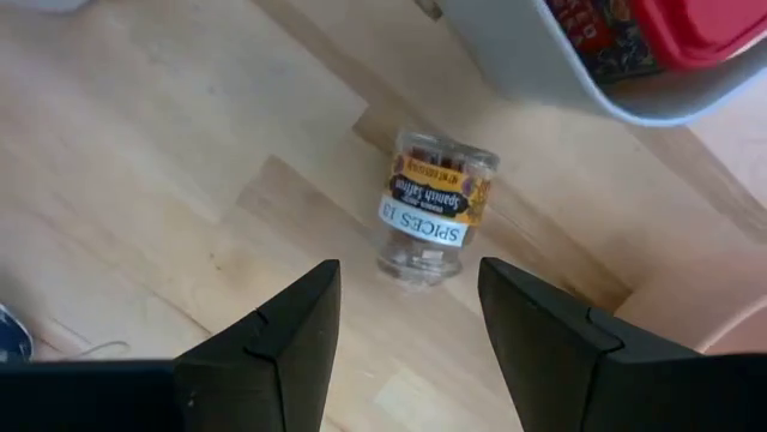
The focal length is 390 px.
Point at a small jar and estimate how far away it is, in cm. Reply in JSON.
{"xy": [444, 169], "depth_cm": 13.8}
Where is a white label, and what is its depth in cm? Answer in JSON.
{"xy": [444, 232], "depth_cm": 14.1}
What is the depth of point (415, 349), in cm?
19.5
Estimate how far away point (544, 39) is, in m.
0.096
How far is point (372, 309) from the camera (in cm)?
18.9
